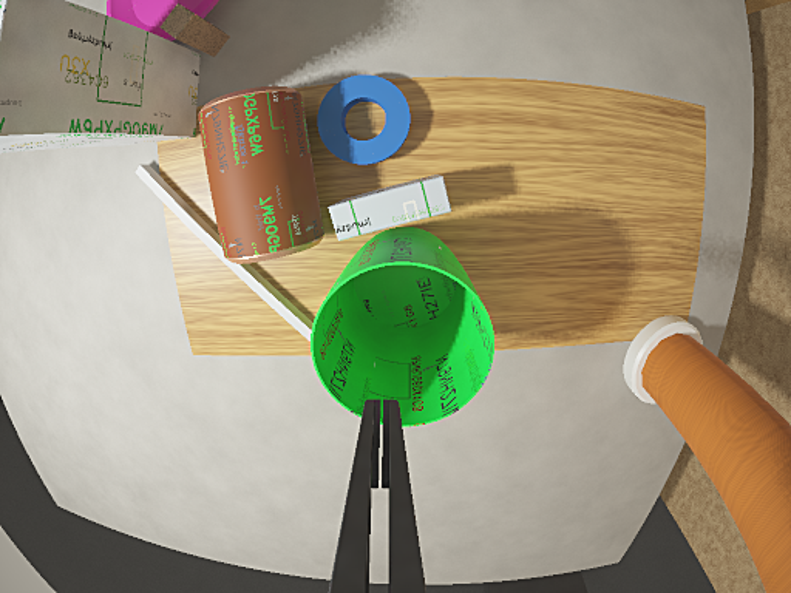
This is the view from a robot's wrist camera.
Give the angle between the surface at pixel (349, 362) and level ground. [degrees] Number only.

89

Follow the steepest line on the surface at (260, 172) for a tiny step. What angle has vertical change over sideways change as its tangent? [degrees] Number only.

21

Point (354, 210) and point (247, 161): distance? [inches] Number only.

3

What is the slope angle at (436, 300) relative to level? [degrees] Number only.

0

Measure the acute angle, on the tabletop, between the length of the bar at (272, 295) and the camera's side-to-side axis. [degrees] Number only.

44

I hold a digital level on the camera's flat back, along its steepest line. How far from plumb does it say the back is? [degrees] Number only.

71

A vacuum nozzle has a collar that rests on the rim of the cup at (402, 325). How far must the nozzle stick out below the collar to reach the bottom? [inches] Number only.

5

